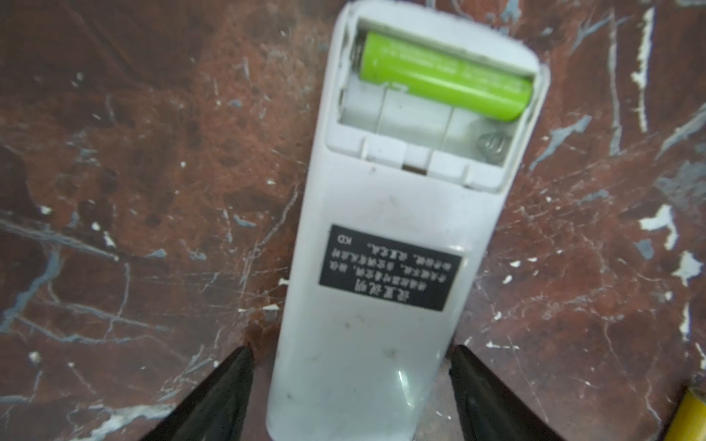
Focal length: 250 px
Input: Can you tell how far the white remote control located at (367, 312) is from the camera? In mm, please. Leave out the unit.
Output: 72
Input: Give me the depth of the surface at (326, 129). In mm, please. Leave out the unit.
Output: 61
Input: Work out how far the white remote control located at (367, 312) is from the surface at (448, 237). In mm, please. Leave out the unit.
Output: 30
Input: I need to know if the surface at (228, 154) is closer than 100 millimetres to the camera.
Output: yes
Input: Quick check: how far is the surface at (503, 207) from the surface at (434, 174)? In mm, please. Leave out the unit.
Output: 37
